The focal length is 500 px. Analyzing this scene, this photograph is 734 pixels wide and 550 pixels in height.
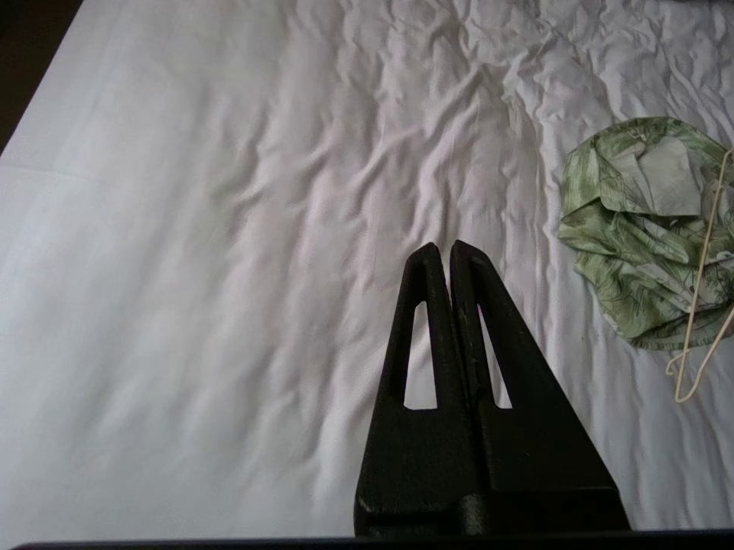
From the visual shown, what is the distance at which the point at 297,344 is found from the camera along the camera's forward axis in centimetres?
49.9

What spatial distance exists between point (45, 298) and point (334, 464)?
29.9 centimetres

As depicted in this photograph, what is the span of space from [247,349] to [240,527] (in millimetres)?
157

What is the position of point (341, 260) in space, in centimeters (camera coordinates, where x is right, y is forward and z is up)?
(-2.7, 54.5, 1.5)

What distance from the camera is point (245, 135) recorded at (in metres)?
0.565

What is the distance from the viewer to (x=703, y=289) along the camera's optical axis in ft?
1.984

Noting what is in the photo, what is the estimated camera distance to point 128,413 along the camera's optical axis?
0.435 m

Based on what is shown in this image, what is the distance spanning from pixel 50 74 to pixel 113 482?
411mm

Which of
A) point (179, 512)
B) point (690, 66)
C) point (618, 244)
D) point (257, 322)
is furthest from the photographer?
point (690, 66)

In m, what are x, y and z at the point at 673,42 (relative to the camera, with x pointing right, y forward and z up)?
(0.549, 0.839, 0.417)

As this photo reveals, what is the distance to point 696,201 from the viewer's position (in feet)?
2.024

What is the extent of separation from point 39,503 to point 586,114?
794 millimetres

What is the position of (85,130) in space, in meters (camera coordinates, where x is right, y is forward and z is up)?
(-0.283, 0.515, 0.146)

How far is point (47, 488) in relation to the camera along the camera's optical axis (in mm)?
399

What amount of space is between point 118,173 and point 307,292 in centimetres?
22.2

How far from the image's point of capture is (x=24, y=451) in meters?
0.405

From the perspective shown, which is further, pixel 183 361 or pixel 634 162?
pixel 634 162

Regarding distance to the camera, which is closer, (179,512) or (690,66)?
(179,512)

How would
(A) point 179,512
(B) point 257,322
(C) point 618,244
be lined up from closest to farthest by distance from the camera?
(A) point 179,512 < (B) point 257,322 < (C) point 618,244

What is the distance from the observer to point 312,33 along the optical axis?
640 mm

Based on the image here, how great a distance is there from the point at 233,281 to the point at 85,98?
0.807ft

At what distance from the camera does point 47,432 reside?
0.413m
